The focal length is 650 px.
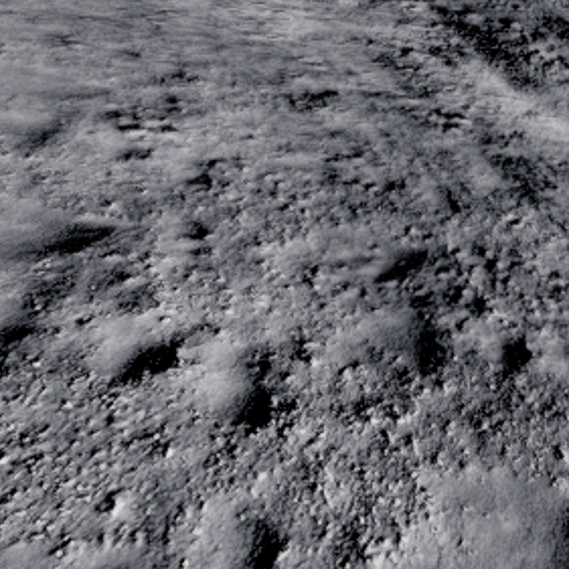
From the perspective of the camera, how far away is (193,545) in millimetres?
5042

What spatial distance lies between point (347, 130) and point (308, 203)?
132 inches

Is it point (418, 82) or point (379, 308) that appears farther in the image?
point (418, 82)

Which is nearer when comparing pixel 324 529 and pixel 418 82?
pixel 324 529

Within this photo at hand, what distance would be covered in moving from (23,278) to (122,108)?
462 centimetres

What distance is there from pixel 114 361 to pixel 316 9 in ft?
59.8

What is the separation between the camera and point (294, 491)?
5572mm

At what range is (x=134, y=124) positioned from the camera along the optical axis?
10271 millimetres

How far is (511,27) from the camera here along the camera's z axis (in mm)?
25879

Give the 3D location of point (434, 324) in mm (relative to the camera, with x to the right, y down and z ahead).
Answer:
(1822, 466, 7822)

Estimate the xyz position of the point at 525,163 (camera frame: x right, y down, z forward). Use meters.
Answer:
(5.30, -2.65, 13.41)

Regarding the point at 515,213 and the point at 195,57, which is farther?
the point at 195,57

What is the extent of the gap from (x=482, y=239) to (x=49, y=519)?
6974 mm

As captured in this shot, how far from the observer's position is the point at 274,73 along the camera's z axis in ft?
45.8

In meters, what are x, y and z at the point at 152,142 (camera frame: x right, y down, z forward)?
(-1.88, -2.15, 9.95)

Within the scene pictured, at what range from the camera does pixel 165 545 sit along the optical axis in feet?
16.4

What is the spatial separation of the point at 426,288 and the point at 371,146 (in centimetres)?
444

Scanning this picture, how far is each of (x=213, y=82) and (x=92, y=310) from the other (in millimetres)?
7193

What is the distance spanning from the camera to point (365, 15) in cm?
2219

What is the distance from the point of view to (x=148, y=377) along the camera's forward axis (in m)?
6.22

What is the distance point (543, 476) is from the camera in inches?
245

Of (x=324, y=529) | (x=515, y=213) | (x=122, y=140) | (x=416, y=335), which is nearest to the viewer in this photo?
(x=324, y=529)

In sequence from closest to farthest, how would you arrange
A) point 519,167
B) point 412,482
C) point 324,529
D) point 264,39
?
point 324,529 → point 412,482 → point 519,167 → point 264,39
